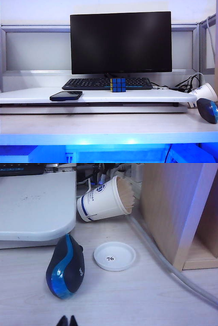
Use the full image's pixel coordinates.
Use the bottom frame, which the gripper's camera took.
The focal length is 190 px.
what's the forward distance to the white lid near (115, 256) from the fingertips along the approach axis ~20.2 centimetres
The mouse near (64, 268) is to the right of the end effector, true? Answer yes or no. no
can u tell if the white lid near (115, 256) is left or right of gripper right
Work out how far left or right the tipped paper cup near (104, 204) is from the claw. 3.4 centimetres to the right
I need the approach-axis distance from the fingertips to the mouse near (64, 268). ~12.8 centimetres
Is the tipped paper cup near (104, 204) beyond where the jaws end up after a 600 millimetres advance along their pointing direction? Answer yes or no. no
